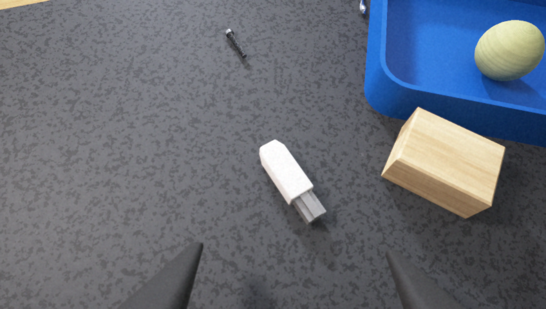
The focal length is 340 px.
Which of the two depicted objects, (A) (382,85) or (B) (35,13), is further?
(B) (35,13)

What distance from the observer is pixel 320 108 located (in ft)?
0.754

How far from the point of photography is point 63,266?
17.4cm

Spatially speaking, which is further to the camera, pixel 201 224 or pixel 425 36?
pixel 425 36

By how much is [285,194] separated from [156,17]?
0.169 meters

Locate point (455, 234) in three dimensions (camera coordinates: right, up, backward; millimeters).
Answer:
(105, -46, -197)

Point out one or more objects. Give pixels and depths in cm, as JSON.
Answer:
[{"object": "tray", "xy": [449, 64], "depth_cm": 25.2}, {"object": "block", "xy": [445, 163], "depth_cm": 18.8}, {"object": "bolt", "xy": [235, 43], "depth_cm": 24.4}, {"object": "plug", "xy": [291, 181], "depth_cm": 19.0}, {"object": "ball", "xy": [509, 50], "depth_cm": 21.8}]

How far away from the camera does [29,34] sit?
239 millimetres

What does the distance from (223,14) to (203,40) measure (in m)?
0.030

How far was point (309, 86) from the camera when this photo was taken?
237mm

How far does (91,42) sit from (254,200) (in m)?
0.163

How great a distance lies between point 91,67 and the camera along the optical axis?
23.1cm

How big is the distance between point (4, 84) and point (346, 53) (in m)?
0.232

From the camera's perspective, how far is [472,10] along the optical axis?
28.1 cm

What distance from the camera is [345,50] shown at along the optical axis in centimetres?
25.5

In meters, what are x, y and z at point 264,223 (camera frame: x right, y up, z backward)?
(-0.005, -0.039, -0.192)

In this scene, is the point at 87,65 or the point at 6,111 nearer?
the point at 6,111

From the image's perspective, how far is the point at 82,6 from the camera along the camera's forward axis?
0.255m
